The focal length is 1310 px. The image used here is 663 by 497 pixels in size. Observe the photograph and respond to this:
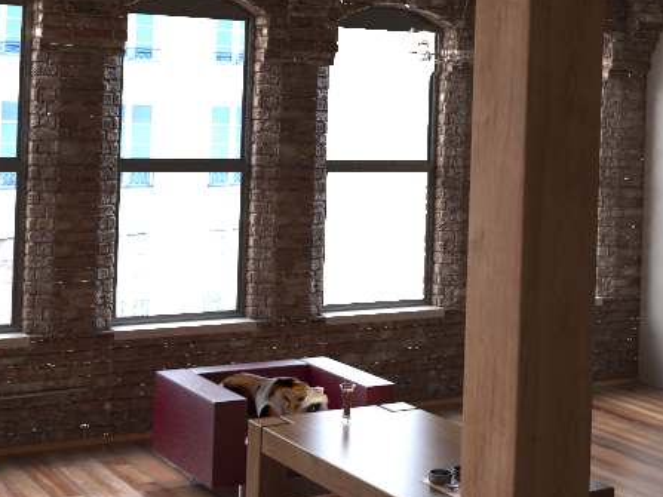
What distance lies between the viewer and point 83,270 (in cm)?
827

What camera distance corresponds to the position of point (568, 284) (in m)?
4.00

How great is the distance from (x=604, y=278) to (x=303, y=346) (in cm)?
265

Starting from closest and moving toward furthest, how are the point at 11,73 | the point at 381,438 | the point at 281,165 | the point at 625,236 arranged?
1. the point at 381,438
2. the point at 11,73
3. the point at 281,165
4. the point at 625,236

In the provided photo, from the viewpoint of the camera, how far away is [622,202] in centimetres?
1021

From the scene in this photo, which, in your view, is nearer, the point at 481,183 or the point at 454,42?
the point at 481,183

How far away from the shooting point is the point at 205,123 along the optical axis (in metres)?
8.73

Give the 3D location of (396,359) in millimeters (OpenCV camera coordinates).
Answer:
(465, 775, 9402)

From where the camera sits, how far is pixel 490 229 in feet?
13.3

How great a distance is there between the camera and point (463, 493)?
4.22 meters

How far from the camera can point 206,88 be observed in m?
8.71

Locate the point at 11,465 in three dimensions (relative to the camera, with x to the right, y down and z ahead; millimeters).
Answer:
(-1821, 1220, 7962)

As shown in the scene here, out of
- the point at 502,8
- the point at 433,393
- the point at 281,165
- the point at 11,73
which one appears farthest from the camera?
the point at 433,393

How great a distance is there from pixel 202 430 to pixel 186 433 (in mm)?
231

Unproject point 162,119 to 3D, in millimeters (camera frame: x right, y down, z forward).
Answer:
(-1089, -838, 8594)

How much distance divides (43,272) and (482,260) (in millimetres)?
4650

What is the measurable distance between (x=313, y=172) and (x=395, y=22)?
4.19ft

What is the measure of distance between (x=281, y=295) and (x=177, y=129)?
4.28 ft

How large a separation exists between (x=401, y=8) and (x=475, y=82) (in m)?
5.27

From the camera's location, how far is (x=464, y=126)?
9.45 meters

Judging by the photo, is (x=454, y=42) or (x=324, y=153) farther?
(x=324, y=153)

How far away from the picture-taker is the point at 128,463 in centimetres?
801

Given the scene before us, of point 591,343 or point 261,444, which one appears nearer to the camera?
point 591,343
